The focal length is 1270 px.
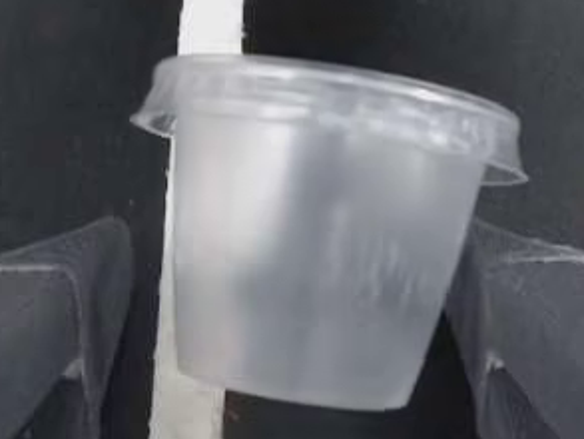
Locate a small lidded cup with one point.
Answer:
(317,248)

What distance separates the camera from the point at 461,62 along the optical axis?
0.560ft

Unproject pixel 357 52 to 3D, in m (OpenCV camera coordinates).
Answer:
(0.009, -0.022, 0.169)

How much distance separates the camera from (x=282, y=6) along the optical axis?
171 millimetres

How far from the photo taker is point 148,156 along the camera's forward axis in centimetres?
16.2

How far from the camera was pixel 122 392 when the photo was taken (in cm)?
15.1

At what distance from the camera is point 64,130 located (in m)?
0.163

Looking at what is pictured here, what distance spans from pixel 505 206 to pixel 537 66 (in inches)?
0.84

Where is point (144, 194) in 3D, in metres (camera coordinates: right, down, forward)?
(-0.019, -0.003, 0.160)

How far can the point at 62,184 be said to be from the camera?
160 mm

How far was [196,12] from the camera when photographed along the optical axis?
0.169m

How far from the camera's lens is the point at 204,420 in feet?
0.497

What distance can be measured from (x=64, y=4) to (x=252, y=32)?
25 mm

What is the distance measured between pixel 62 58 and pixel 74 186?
0.018m
